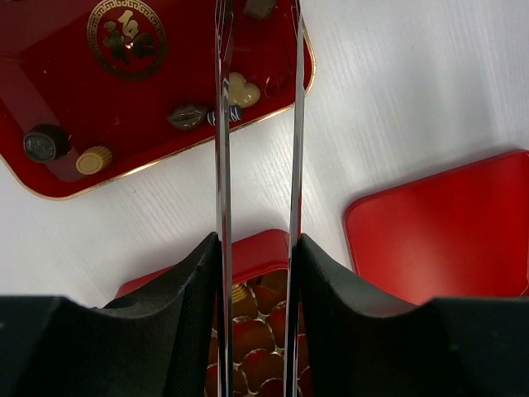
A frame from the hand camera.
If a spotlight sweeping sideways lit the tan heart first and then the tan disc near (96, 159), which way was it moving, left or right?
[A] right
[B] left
[B]
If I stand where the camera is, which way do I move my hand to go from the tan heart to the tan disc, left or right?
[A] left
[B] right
[A]
